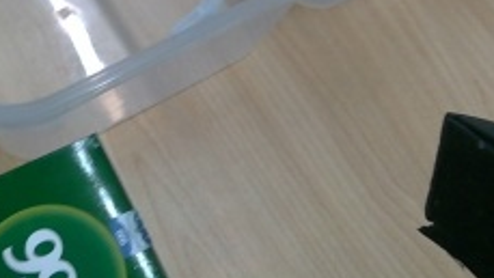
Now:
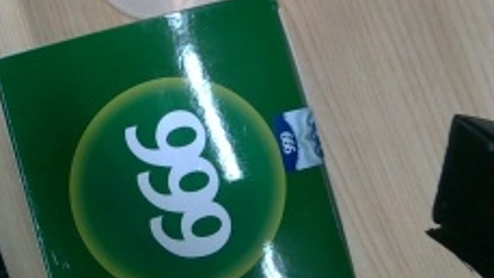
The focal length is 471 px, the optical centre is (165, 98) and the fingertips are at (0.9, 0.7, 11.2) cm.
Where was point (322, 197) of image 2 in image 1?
[155, 272]
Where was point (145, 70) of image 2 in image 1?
[14, 205]
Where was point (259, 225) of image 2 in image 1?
out of view
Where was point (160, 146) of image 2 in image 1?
[30, 257]
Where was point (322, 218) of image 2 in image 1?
out of view
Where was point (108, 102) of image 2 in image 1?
out of view
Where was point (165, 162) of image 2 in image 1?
[35, 269]
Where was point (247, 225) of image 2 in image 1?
out of view
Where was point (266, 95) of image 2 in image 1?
[101, 206]
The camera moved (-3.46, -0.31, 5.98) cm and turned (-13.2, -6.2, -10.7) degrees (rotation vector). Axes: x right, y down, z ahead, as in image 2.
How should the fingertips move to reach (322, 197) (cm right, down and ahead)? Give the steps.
In image 1: (155, 272)
Lens distortion: small
With the camera's turn undone = (155, 272) rotated by (13.2, 6.2, 10.7) degrees = (184, 157)
Disparity in x = 184 - 322 = -138 px
Pixels from centre = 184 - 165 = 19 px
Depth = (focal length × move right - pixels from centre × move ahead) / disparity = (471 × (-3.46) - 19 × 5.98) / (-138) = (-1629.66 - 113.62) / (-138) = -1743.28 / (-138) = 12.6 cm
Right of the camera = (x - centre x) × depth / focal length = (322 - 165) × 12.6 / 471 = 4.2 cm
Down from the camera = (y - centre y) × depth / focal length = (197 - 98) × 12.6 / 471 = 2.6 cm
From the fingertips = (right, down, depth) - fingertips = (4.2, 2.6, 12.6) - (0.9, 0.7, 11.2) = (3.3, 1.9, 1.4) cm
Would closing now pinch that exact spot? no
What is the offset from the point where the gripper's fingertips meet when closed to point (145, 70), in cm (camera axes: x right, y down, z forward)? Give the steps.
In image 1: (14, 205)
Lens distortion: small
With the camera's turn undone = (14, 205) rotated by (13.2, 6.2, 10.7) degrees = (64, 70)
Disparity in x = 64 - 145 = -81 px
Pixels from centre = 64 - 165 = -101 px
Depth = (focal length × move right - pixels from centre × move ahead) / disparity = (471 × (-3.46) - (-101) × 5.98) / (-81) = (-1629.66 - (-603.98)) / (-81) = -1025.68 / (-81) = 12.7 cm
Right of the camera = (x - centre x) × depth / focal length = (145 - 165) × 12.7 / 471 = -0.5 cm
Down from the camera = (y - centre y) × depth / focal length = (70 - 98) × 12.7 / 471 = -0.8 cm
From the fingertips = (right, down, depth) - fingertips = (-0.5, -0.8, 12.7) - (0.9, 0.7, 11.2) = (-1.4, -1.5, 1.5) cm
Would closing now pinch that exact spot? no
